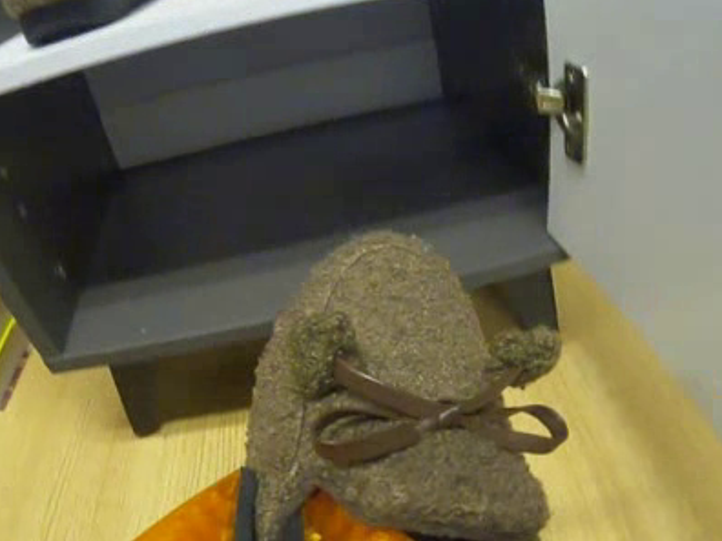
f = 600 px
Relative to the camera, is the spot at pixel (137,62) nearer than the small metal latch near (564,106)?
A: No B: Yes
A
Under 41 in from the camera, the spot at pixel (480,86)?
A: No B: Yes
B
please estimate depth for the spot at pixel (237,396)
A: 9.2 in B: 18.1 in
B
